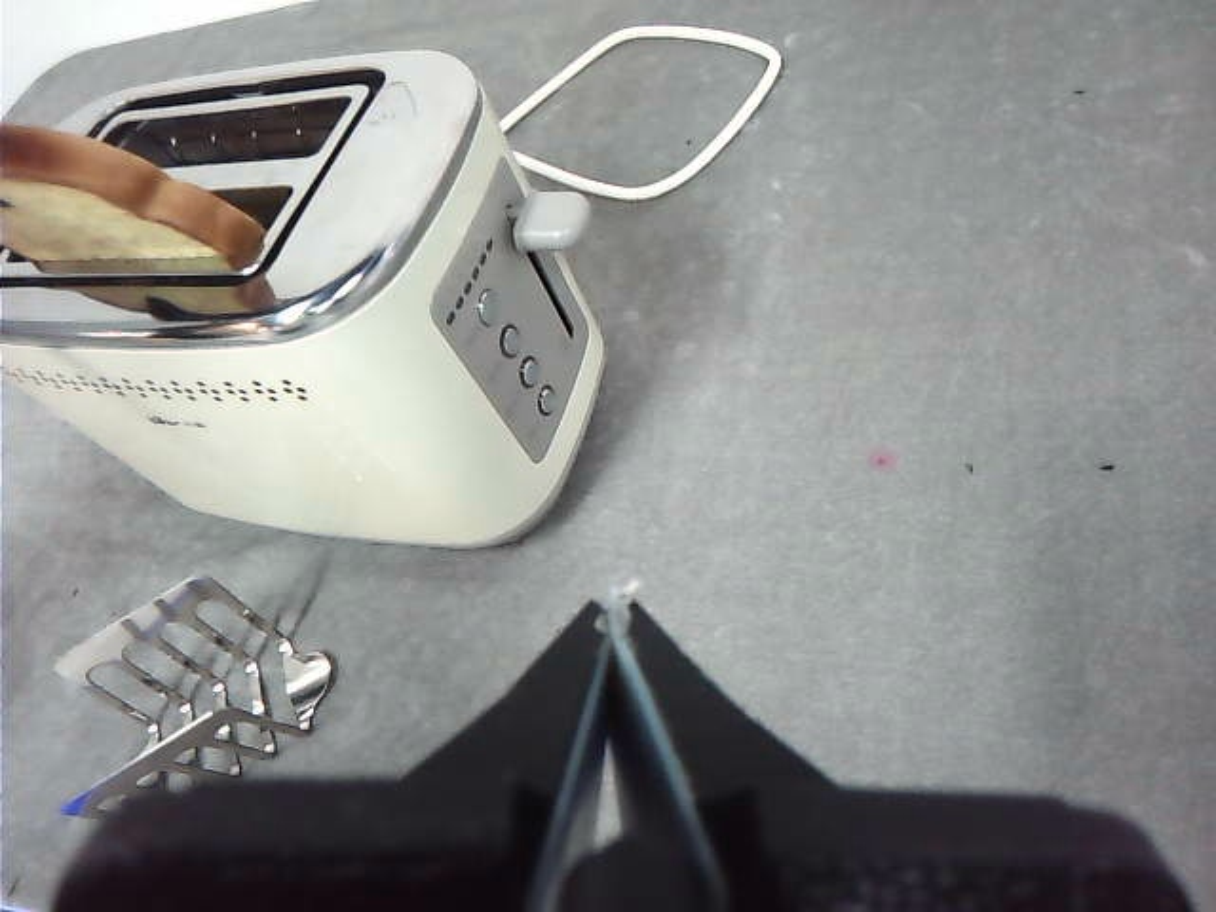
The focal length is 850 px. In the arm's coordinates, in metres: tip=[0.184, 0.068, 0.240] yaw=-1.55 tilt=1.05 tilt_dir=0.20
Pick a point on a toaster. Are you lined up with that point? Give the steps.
Toaster: at (386, 380)
Where the gripper would land if it went straight down: below the picture
Error right in the picture ≈ -0.116 m
Error up in the picture ≈ 0.156 m
Picture right, in the arm's axes = (cos(yaw), sin(yaw)) = (cos(-1.55), sin(-1.55)) = (0.021, -1.000)
Picture up, in the arm's axes = (-sin(yaw), cos(yaw)) = (1.000, 0.021)
Move = error right × picture right + error up × picture up = -0.116 × (0.021, -1.000) + 0.156 × (1.000, 0.021) = (0.154, 0.119) m
New position = tip + move = (0.184, 0.068) + (0.154, 0.119) = (0.338, 0.187) m
Distance to move = √(0.154² + 0.119²) = 0.195 m
Lined up (within 0.02 m)? 0.195 ≥ 0.02, so no
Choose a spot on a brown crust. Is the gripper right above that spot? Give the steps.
Brown crust: at (35, 152)
Where the gripper would land if it went straight down: below the picture
Error right in the picture ≈ -0.191 m
Error up in the picture ≈ 0.187 m
Picture right, in the arm's axes = (cos(yaw), sin(yaw)) = (cos(-1.55), sin(-1.55)) = (0.021, -1.000)
Picture up, in the arm's axes = (-sin(yaw), cos(yaw)) = (1.000, 0.021)
Move = error right × picture right + error up × picture up = -0.191 × (0.021, -1.000) + 0.187 × (1.000, 0.021) = (0.183, 0.195) m
New position = tip + move = (0.184, 0.068) + (0.183, 0.195) = (0.367, 0.263) m
Distance to move = √(0.183² + 0.195²) = 0.267 m
Lined up (within 0.02 m)? 0.267 ≥ 0.02, so no
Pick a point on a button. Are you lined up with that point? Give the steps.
Button: at (508, 342)
Where the gripper would land if it went straight down: below the picture
Error right in the picture ≈ -0.085 m
Error up in the picture ≈ 0.198 m
Picture right, in the arm's axes = (cos(yaw), sin(yaw)) = (cos(-1.55), sin(-1.55)) = (0.021, -1.000)
Picture up, in the arm's axes = (-sin(yaw), cos(yaw)) = (1.000, 0.021)
Move = error right × picture right + error up × picture up = -0.085 × (0.021, -1.000) + 0.198 × (1.000, 0.021) = (0.196, 0.089) m
New position = tip + move = (0.184, 0.068) + (0.196, 0.089) = (0.380, 0.157) m
Distance to move = √(0.196² + 0.089²) = 0.215 m
Lined up (within 0.02 m)? 0.215 ≥ 0.02, so no
